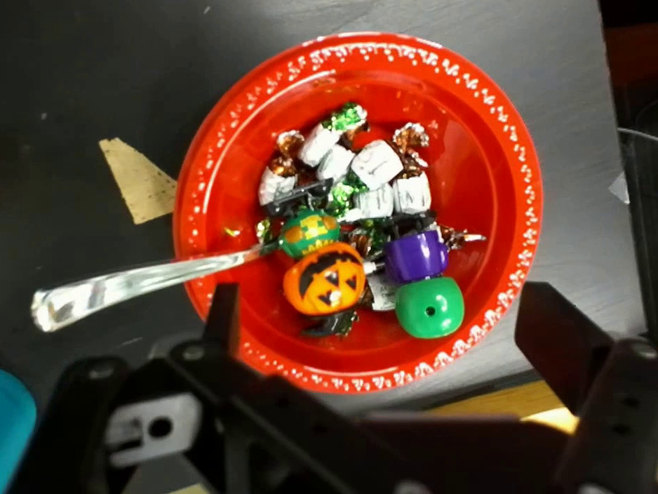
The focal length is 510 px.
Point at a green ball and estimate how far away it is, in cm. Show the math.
Pixel: (427, 298)
Edges: (396, 315), (463, 302)
Apparent span = sqrt((463 - 396)^2 + (315 - 302)^2) = 68 px
Actual span ≈ 3.3 cm
Depth = focal length * actual span / apparent span = 510 * 3.3 / 68 = 24.8 cm
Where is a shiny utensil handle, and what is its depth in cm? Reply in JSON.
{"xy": [69, 302], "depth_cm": 17.4}
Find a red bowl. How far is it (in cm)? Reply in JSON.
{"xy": [390, 71], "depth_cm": 22.5}
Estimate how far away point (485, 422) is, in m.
0.096
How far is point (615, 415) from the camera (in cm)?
8.8
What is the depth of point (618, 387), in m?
0.095
